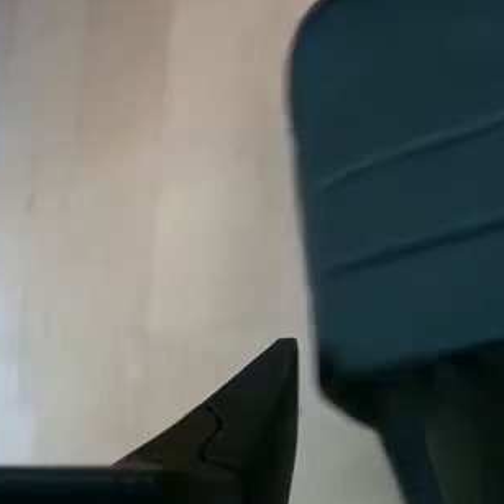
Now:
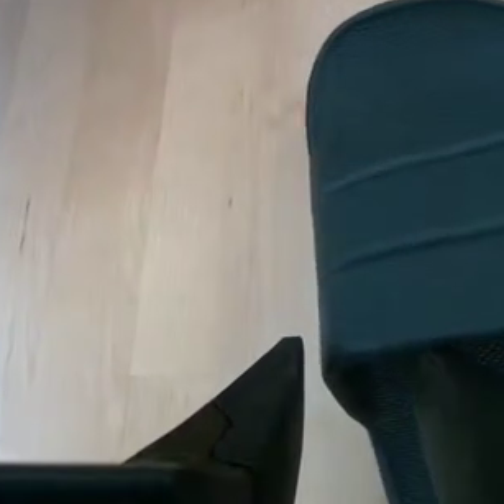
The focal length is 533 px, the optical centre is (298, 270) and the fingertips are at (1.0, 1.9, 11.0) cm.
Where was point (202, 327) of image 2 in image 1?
[219, 282]
